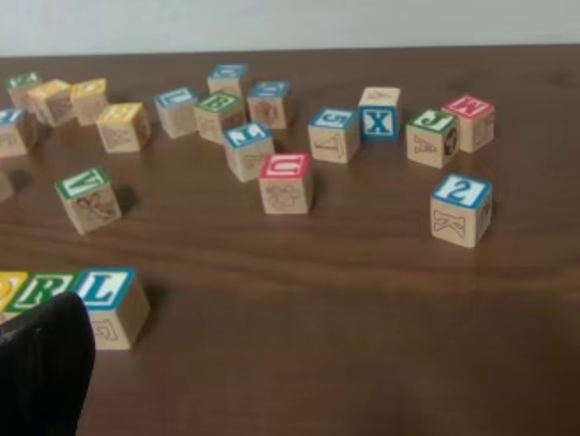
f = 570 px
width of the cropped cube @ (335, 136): 37 millimeters
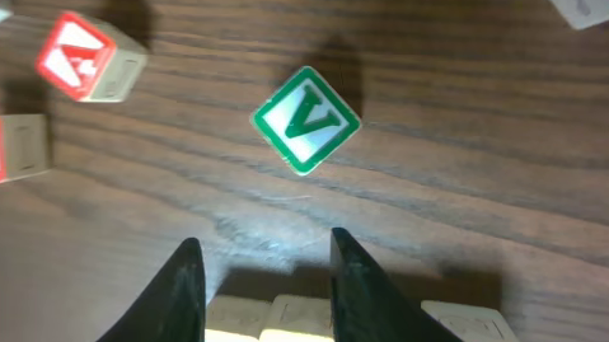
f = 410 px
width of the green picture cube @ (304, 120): 29 millimeters
